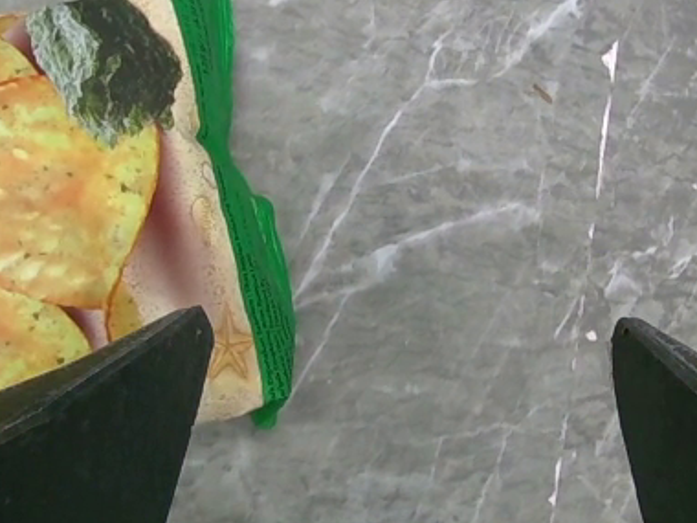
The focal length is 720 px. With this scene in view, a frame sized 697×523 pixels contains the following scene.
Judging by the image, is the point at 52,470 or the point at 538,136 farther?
the point at 538,136

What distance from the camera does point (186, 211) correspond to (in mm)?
231

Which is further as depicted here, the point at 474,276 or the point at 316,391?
the point at 474,276

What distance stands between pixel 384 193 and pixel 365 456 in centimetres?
12.1

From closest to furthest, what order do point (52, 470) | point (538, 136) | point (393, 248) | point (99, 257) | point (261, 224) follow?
point (52, 470) → point (99, 257) → point (261, 224) → point (393, 248) → point (538, 136)

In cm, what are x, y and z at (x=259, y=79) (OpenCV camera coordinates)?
(-4.0, -8.3, 33.2)

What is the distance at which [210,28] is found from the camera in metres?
0.277

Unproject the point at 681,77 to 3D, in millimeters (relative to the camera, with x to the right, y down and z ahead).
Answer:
(203, -112, 415)

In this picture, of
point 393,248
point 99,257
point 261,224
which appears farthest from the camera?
point 393,248

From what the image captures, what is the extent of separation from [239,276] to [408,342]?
11.8 centimetres

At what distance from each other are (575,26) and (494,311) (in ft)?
0.572

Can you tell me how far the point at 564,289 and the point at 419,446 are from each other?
11.3cm

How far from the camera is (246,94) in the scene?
329 millimetres

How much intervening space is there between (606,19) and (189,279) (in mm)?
304

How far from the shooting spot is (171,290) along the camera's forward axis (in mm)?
224

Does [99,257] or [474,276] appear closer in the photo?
[99,257]

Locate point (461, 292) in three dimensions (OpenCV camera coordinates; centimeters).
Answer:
(5.5, 1.5, 34.7)

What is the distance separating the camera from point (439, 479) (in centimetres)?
32.9

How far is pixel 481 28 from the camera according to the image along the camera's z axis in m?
0.375

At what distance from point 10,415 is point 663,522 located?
0.317ft

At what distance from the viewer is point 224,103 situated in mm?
280

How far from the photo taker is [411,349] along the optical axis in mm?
335

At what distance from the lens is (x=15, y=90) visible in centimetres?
22.0
